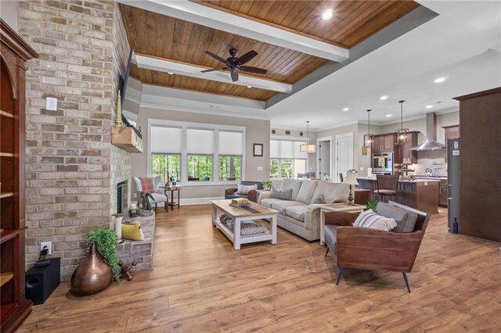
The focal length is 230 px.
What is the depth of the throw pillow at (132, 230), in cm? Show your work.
Edges: (121, 230), (142, 230)
Real size ≈ 24.0 cm
Size in pixels = 142 − 121 = 21 px
Depth = focal length × real size ÷ size in pixels = 230 × 24.0 ÷ 21 = 262.9 cm
